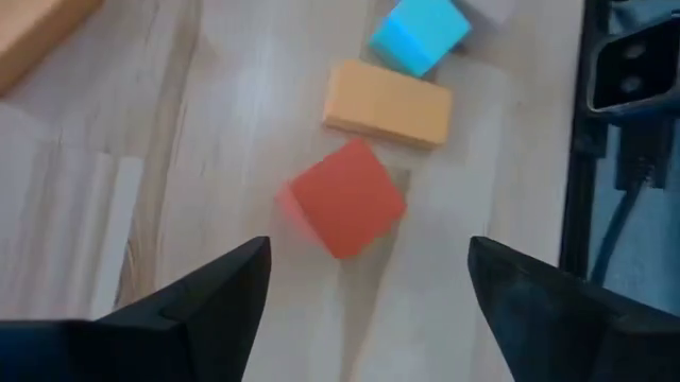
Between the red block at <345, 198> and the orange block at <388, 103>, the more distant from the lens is the orange block.
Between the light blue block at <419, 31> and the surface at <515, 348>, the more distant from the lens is the light blue block at <419, 31>.
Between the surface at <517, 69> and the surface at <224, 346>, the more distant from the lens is the surface at <517, 69>.
